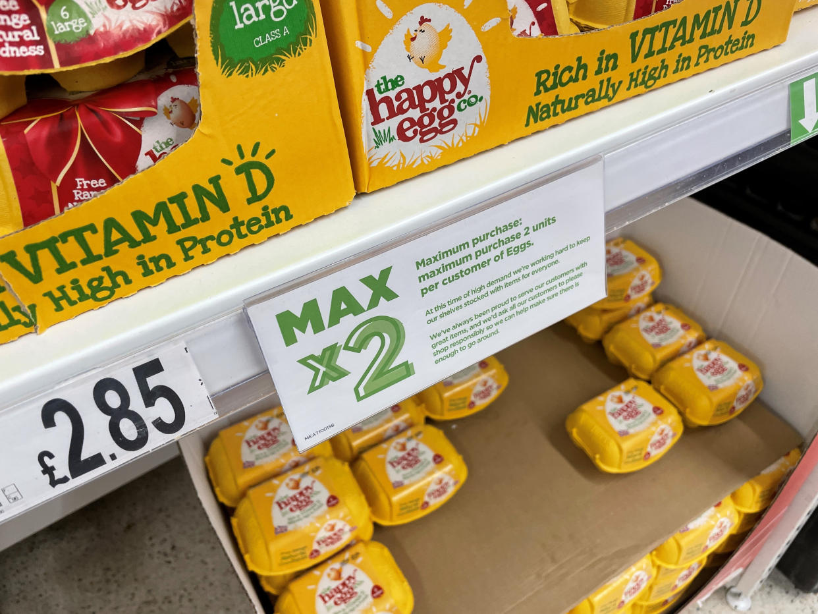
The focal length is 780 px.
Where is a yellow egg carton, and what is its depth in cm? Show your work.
Pixel: (301, 517)
Edge pixels: (239, 549), (360, 489)
Span in the image = sqrt((360 - 239)^2 + (549 - 489)^2) = 135 px
Real span ≈ 12.0 cm
Depth = focal length * real span / span in the image = 780 * 12.0 / 135 = 69.3 cm
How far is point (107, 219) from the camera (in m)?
0.337
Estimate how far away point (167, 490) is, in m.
0.886
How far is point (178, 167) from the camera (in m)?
0.341
